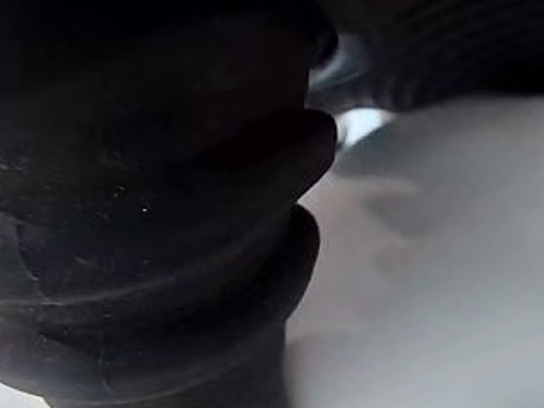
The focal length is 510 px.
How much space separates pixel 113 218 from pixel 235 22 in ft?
0.071

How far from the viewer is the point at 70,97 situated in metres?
0.038

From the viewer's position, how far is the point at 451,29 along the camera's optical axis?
65 mm

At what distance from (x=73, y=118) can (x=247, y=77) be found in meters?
0.016

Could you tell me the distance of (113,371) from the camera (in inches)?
2.10

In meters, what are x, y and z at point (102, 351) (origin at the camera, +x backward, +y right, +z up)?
(-0.054, -0.017, -0.015)

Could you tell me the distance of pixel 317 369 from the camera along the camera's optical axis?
7.0 cm

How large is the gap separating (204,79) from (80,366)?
0.032 metres

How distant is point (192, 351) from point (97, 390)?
0.037ft

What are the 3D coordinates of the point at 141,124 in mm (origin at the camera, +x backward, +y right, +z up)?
(-42, -9, 6)

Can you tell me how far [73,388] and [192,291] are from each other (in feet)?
0.055

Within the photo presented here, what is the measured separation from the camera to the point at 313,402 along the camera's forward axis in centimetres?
6.9

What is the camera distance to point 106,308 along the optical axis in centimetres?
5.3

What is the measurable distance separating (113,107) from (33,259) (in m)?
0.019

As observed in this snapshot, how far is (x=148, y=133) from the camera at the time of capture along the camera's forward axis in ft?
0.138

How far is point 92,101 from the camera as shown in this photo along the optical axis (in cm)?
3.9

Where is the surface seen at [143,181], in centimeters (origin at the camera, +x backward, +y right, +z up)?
(-4.5, -1.0, 0.2)

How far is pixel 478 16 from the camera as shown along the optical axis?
0.207ft
